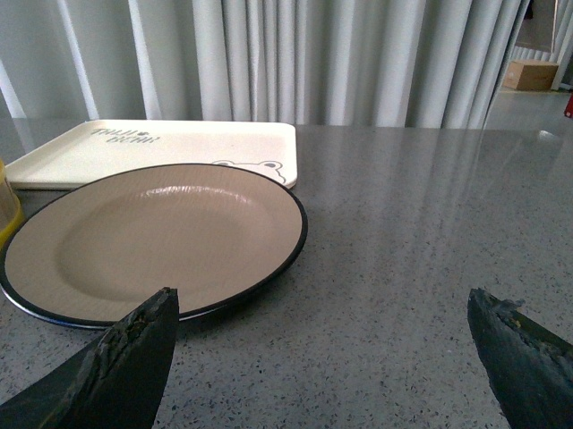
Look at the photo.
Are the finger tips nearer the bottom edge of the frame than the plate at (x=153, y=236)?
yes
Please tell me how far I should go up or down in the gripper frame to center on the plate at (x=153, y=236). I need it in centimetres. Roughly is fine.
10 cm down
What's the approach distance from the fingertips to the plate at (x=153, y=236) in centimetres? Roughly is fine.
19 cm
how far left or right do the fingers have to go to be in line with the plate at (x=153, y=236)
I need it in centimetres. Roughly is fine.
13 cm to the left
